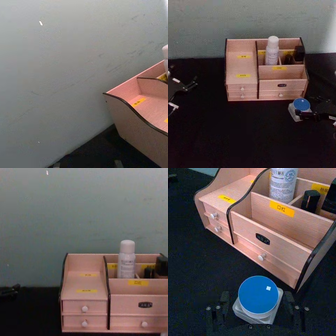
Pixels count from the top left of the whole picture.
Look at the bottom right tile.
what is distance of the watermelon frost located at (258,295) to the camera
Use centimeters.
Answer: It's about 17.5cm away.
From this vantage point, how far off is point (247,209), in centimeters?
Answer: Around 28.5cm.
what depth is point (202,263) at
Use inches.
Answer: That's 11.5in.
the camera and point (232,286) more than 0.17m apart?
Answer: yes
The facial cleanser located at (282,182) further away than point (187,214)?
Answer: no
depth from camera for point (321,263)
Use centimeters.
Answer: 27.2cm, roughly.
